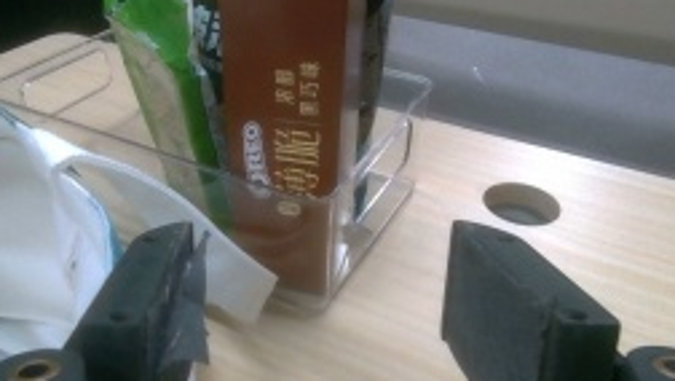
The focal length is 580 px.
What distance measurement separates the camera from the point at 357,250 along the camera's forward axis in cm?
35.2

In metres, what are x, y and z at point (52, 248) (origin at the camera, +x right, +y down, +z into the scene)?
(-0.151, 0.030, 0.292)

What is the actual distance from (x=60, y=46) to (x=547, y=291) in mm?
659

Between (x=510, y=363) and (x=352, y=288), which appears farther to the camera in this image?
(x=352, y=288)

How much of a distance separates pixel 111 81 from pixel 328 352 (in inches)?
14.75

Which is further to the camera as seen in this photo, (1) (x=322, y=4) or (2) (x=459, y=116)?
(2) (x=459, y=116)

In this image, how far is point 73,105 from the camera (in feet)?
1.65

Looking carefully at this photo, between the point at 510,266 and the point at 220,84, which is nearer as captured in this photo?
the point at 510,266

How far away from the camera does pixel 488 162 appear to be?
45.0 centimetres

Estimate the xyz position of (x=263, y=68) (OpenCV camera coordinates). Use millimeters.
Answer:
(-32, -51, 248)

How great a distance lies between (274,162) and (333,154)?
28 mm

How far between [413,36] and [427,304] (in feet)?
7.25

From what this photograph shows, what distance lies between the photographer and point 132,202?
19.3 centimetres

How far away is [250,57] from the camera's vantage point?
0.25m

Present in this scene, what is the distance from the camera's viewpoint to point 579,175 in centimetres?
44.2

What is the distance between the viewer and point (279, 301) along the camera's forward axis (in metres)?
0.32

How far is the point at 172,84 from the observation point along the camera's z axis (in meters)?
0.27

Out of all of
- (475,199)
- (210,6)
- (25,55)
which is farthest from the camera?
(25,55)

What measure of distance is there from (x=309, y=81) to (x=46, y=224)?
157 millimetres

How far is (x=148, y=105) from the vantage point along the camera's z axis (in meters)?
0.32

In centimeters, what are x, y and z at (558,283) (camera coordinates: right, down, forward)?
(2.9, 1.3, 8.2)

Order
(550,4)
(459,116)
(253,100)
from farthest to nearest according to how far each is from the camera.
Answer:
(459,116) > (550,4) > (253,100)

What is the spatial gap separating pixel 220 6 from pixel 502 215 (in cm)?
25.5
